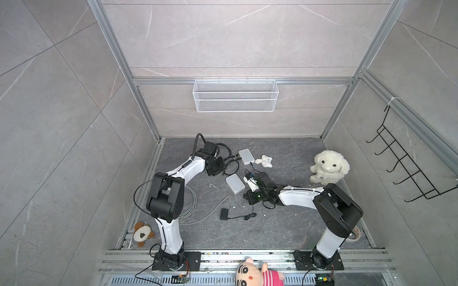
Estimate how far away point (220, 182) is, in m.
1.000
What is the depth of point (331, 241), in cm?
56.8
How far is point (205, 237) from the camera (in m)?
0.816
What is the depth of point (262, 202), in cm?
83.1
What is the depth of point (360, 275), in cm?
71.8
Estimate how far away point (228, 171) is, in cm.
105.8
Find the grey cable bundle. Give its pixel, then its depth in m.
(195, 202), 0.910 m
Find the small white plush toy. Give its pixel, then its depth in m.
(265, 161), 1.054 m
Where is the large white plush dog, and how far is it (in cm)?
(329, 168), 87.0 cm
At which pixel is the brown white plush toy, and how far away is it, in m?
(143, 232), 0.796 m
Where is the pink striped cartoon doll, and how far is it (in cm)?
(248, 273), 65.7 cm
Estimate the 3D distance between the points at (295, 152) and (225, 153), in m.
0.466
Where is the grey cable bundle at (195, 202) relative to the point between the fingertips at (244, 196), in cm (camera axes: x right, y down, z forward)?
-25.7, 2.5, -1.8
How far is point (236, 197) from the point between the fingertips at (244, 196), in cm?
5.0
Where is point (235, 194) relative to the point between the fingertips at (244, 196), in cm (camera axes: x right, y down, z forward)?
-4.9, -0.4, 2.7
